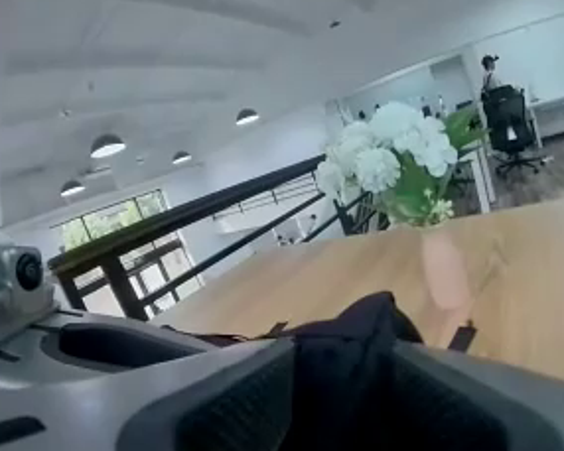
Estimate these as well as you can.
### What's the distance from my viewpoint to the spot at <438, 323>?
351 mm

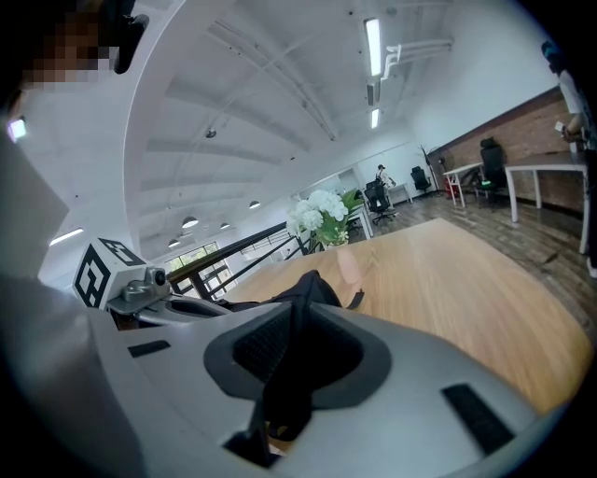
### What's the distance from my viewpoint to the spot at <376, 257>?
484 mm

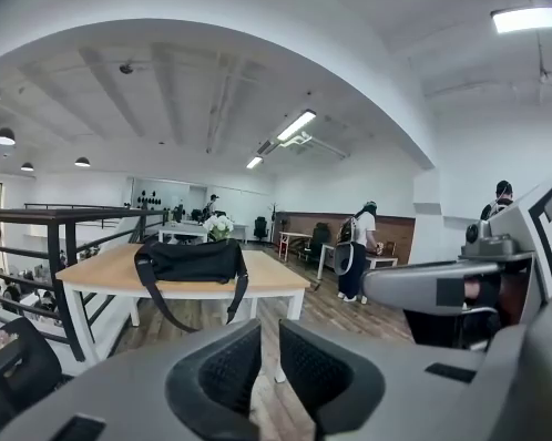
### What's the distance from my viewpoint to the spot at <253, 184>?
5986 mm

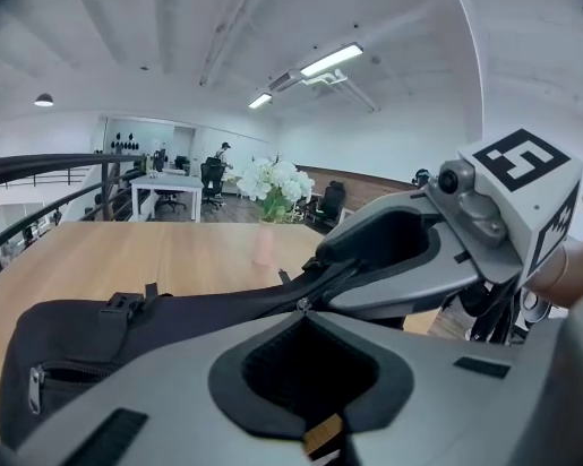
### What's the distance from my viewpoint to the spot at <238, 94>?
4181 mm

